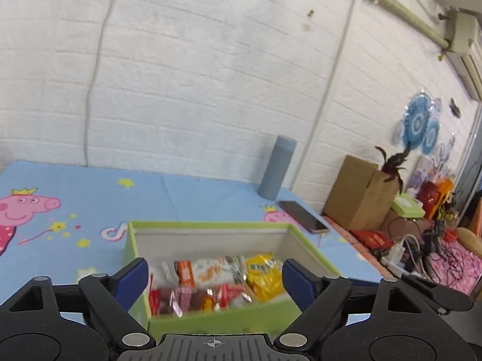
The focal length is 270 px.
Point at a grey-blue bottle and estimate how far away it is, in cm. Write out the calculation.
Pixel: (277, 167)
Opposite edges: (265, 198), (288, 137)
Size in the image = sqrt((288 - 265)**2 + (198 - 137)**2) = 65 px
Actual size ~ 18.8 cm
Distance from the camera = focal length * actual size / size in the image = 270 * 18.8 / 65 = 78.1 cm
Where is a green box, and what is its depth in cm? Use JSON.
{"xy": [212, 315], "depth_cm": 24.4}
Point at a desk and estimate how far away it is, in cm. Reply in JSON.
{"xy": [69, 190], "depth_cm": 51.8}
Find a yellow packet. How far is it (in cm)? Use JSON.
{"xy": [264, 274], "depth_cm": 39.4}
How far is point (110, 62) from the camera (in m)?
0.531
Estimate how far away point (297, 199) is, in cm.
83.9
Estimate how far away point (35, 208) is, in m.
0.428
